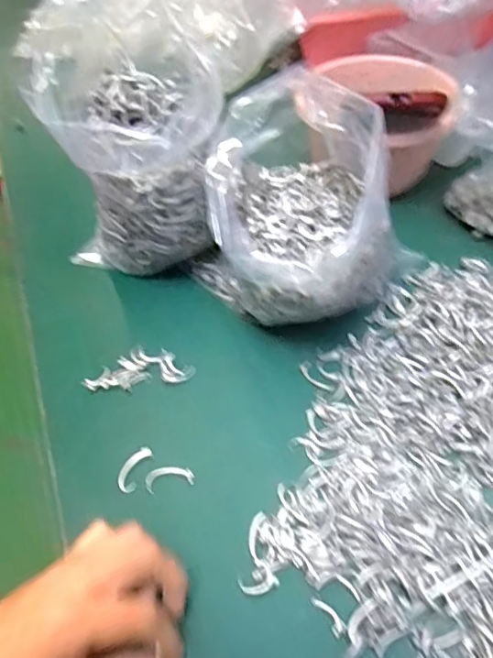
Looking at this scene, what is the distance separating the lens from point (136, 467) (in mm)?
343

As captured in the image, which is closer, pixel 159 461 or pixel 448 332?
pixel 159 461

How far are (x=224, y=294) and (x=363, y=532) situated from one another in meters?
0.218

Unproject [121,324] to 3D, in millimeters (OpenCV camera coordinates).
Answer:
(-103, -3, 425)

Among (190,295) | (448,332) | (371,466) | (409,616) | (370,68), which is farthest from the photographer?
(370,68)

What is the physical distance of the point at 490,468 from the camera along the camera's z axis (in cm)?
32.5

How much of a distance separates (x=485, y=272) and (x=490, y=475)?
185 mm

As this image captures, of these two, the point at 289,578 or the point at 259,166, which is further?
the point at 259,166

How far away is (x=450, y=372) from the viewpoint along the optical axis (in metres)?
0.366

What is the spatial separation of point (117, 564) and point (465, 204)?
1.357 ft

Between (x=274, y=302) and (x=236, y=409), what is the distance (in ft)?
0.264

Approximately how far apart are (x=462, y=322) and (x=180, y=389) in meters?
0.215

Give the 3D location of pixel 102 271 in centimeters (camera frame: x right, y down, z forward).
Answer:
(-12.9, -5.1, 46.4)

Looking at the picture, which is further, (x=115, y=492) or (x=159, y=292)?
(x=159, y=292)

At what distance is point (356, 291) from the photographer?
380mm

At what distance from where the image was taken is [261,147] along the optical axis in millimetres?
392

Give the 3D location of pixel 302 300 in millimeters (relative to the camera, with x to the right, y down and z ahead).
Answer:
(37, -19, 336)

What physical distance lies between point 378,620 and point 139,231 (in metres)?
0.302

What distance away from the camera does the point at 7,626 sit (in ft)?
0.798

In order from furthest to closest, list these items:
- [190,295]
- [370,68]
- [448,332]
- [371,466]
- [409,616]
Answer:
[370,68] → [190,295] → [448,332] → [371,466] → [409,616]

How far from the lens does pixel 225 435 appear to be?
0.355 metres

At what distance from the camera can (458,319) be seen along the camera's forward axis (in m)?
0.388

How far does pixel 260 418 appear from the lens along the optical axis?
14.23 inches
